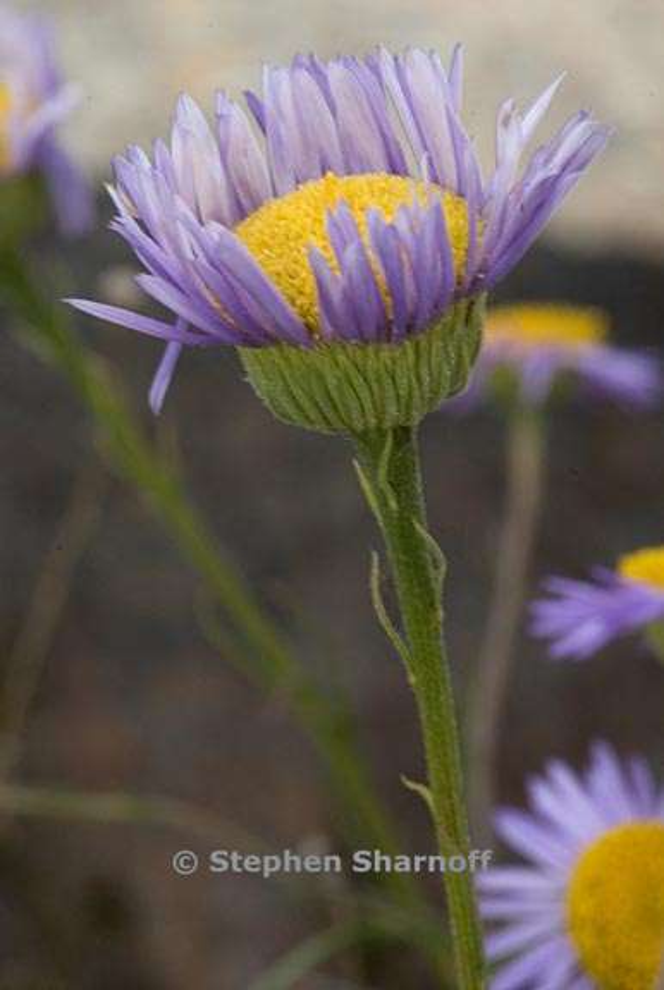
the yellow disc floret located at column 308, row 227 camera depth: 15.5 centimeters
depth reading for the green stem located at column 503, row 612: 30.8 centimeters
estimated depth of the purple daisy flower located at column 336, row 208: 15.1 centimeters
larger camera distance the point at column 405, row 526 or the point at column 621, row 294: The point at column 621, row 294
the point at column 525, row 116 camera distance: 15.6 centimeters
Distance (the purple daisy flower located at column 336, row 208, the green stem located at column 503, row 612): 16.1 centimeters
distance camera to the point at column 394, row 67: 15.7 centimeters
